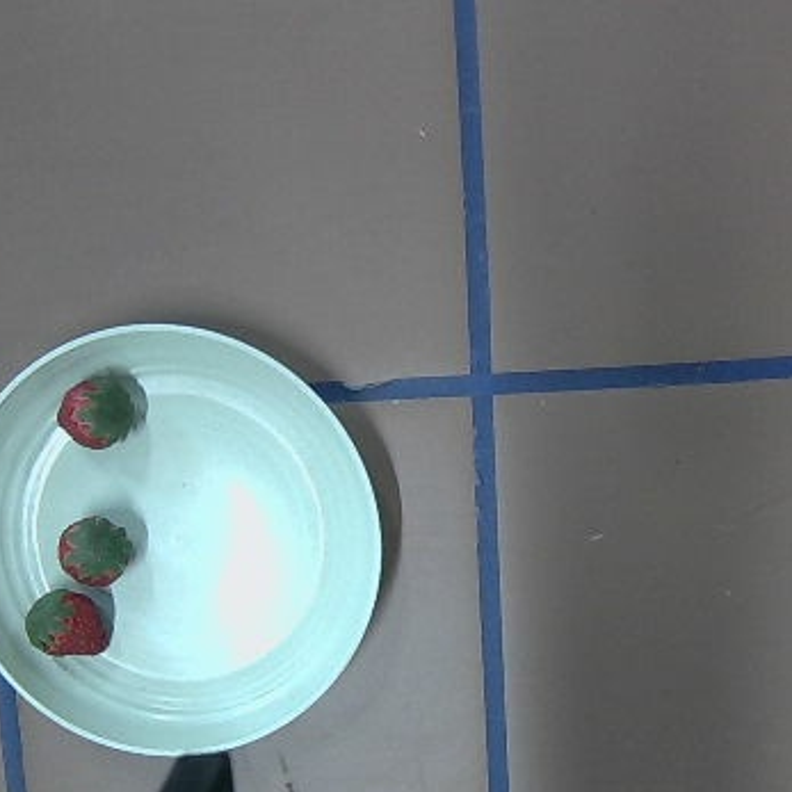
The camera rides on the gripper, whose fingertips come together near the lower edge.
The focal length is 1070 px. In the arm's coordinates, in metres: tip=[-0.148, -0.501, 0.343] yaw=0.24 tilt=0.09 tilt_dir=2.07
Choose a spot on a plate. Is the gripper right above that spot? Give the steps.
Plate: at (293, 569)
Where the gripper would land: (517, 519)
Offset right in the picture ~ -0.104 m
Offset up in the picture ~ -0.022 m
Picture right, in the arm's axes = (cos(yaw), sin(yaw)) = (cos(0.24), sin(0.24)) = (0.971, 0.238)
Picture up, in the arm's axes = (-sin(yaw), cos(yaw)) = (-0.238, 0.971)
Move = offset right * picture right + offset up * picture up = -0.104 * (0.971, 0.238) + (-0.022) * (-0.238, 0.971) = (-0.096, -0.046) m
Target = tip + move = (-0.148, -0.501) + (-0.096, -0.046) = (-0.244, -0.547) m
Distance to move = sqrt((-0.096)**2 + (-0.046)**2) = 0.106 m
Lined up (within 0.02 m)? 0.106 >= 0.02, so no
